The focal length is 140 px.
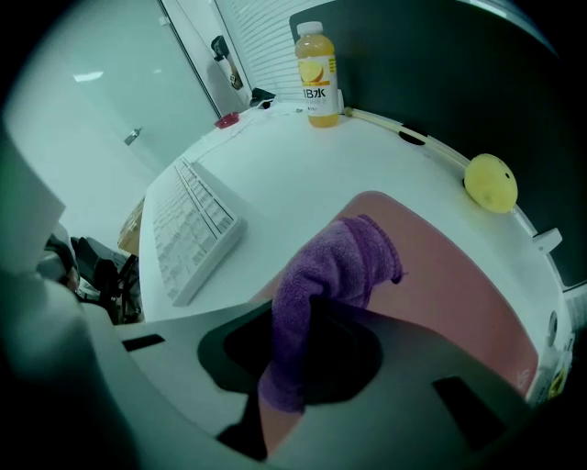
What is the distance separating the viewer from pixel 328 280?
0.081m

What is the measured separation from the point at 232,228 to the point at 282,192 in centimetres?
8.1

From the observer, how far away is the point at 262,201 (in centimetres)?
18.0

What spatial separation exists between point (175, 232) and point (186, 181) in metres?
0.108

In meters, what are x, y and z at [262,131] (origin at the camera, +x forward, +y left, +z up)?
(0.287, 0.077, 0.243)

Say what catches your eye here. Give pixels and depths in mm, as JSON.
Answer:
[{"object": "cloth", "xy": [341, 262], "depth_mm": 87}]

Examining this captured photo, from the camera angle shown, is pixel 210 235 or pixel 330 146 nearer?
pixel 210 235

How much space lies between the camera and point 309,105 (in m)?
0.207

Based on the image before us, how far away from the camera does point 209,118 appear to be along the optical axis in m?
0.986

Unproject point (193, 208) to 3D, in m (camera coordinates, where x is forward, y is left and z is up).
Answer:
(0.157, 0.132, 0.031)

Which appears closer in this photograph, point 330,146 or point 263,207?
point 263,207

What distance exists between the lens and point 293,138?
0.241m

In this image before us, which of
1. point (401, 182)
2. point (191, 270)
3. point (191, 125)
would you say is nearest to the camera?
point (191, 270)

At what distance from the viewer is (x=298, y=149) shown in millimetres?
220

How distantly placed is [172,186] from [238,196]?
0.170 metres

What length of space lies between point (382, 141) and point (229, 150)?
318mm

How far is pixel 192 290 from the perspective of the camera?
13.0 centimetres

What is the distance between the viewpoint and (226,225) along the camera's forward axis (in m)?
0.135
